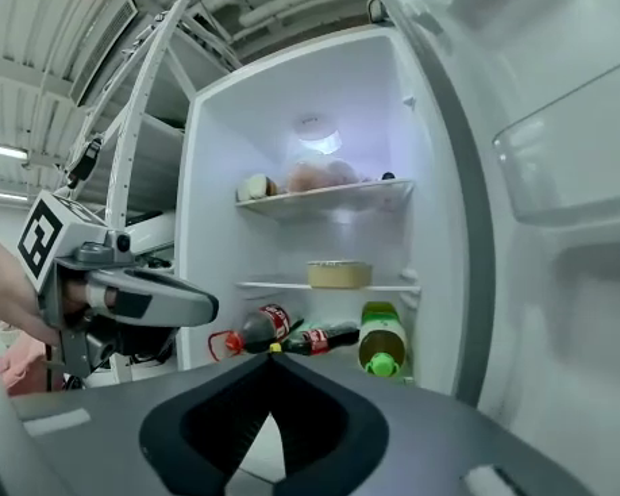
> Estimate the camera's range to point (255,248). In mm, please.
566 millimeters.
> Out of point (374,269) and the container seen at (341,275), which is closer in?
The container seen at (341,275).
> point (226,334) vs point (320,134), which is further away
Point (320,134).
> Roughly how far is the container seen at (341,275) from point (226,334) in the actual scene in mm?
285 millimeters.
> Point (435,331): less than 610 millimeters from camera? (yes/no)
Yes.
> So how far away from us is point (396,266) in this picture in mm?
618 millimeters.
